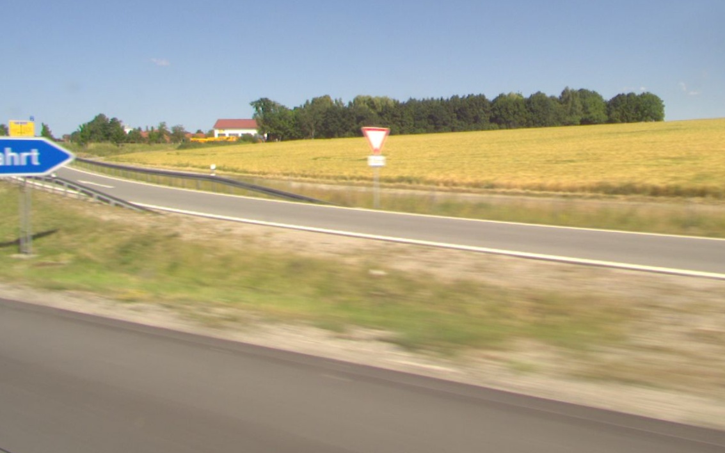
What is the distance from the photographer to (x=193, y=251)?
14291mm

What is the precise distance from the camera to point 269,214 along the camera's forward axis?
19225mm

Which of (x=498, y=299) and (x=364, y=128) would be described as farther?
(x=364, y=128)

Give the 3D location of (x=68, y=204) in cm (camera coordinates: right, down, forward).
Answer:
(-1024, -82, 2426)

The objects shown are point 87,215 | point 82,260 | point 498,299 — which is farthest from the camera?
point 87,215

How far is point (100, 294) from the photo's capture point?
959 cm

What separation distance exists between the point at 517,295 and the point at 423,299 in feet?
4.51

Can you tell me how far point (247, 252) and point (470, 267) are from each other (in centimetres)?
521

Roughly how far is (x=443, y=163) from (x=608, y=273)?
181ft

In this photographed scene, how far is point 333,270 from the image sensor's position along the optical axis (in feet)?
36.2

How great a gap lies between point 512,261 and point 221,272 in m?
5.69

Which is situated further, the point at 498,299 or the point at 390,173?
the point at 390,173

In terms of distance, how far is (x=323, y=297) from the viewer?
10187mm

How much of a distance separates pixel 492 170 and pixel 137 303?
42450 mm

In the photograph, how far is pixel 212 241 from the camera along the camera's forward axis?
14.7m

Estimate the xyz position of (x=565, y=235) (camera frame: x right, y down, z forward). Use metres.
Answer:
(4.61, 0.21, 13.76)

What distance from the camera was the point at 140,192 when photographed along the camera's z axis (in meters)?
29.7

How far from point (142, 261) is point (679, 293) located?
11563mm

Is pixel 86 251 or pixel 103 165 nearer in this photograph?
pixel 86 251

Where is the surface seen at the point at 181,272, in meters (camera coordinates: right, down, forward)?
(-3.51, 0.86, 13.28)

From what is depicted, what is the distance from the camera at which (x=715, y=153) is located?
51388mm

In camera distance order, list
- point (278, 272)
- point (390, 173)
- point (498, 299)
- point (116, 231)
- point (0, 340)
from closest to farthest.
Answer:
point (0, 340), point (498, 299), point (278, 272), point (116, 231), point (390, 173)

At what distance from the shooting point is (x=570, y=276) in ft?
27.8
